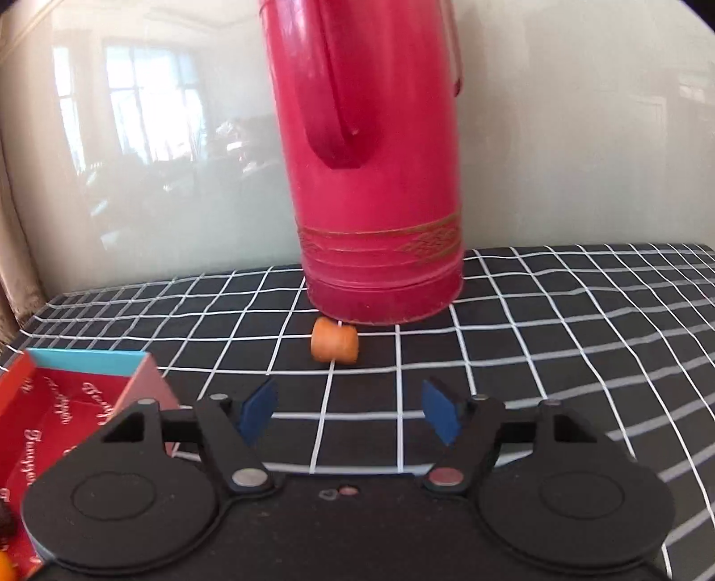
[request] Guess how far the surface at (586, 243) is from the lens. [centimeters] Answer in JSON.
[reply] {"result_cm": 34.4}
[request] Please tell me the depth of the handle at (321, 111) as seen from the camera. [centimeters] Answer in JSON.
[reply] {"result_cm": 15.7}
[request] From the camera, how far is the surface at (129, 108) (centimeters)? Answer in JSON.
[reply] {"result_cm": 29.9}
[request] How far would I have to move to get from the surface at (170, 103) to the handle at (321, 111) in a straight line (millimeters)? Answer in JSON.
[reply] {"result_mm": 277}
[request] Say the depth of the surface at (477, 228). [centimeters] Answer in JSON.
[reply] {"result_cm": 35.2}
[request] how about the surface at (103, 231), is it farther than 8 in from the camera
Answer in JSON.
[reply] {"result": true}
